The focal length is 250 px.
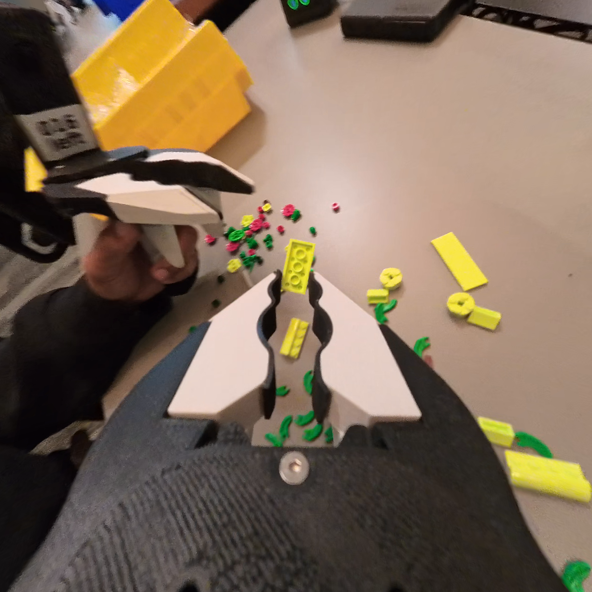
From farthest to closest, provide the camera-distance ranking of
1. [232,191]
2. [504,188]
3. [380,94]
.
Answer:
1. [380,94]
2. [504,188]
3. [232,191]

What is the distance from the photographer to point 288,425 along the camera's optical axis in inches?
7.85

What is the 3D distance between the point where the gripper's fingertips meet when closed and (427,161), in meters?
0.184

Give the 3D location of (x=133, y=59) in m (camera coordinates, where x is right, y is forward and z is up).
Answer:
(-0.254, 0.390, 0.372)

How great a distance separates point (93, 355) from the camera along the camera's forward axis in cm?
25.6

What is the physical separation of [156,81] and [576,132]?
39.7 cm

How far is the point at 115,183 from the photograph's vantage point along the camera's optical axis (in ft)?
0.484

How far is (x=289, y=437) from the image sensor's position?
19.6 centimetres

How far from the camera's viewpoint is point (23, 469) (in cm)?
24.7

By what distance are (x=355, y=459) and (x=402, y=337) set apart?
6.13 inches

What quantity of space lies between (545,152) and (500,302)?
131 millimetres

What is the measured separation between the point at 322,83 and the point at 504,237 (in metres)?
0.294

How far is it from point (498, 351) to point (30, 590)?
21.8cm

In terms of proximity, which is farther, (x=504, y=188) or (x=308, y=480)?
(x=504, y=188)

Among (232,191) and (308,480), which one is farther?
(232,191)

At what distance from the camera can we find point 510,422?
15.3cm

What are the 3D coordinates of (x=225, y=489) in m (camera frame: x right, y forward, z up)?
(-0.013, 0.047, -0.036)

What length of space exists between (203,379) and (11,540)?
30.7 cm

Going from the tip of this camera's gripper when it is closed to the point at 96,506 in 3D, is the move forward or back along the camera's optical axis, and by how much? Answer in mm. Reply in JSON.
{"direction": "back", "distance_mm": 105}

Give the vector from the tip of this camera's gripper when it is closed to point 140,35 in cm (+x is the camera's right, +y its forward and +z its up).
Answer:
(-23.6, 22.4, 38.1)

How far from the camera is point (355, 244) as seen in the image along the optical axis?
23.1cm

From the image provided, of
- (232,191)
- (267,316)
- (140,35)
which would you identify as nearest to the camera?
(267,316)

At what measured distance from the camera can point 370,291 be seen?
20.5cm

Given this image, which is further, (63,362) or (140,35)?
(140,35)

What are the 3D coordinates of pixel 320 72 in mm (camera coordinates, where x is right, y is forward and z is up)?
(33, 330, 297)

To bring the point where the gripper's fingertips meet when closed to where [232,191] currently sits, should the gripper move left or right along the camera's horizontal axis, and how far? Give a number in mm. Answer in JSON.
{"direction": "left", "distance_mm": 39}

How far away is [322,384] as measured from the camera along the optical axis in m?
0.072
